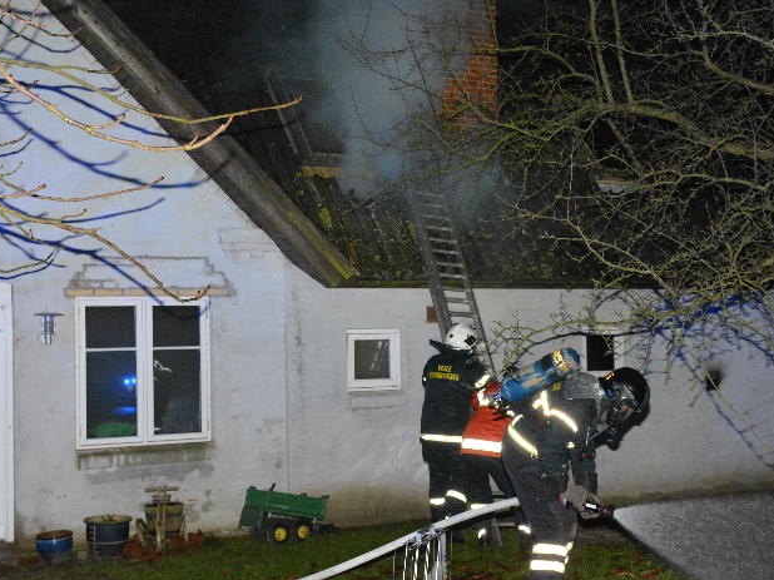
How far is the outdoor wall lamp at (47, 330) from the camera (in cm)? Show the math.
Edges: (49, 311), (49, 345)
True size ≈ 33.7 cm
Size in the image = 345 - 311 = 34 px
Focal length ≈ 900 px
Depth = focal length * true size / size in the image = 900 * 33.7 / 34 = 892.1 cm
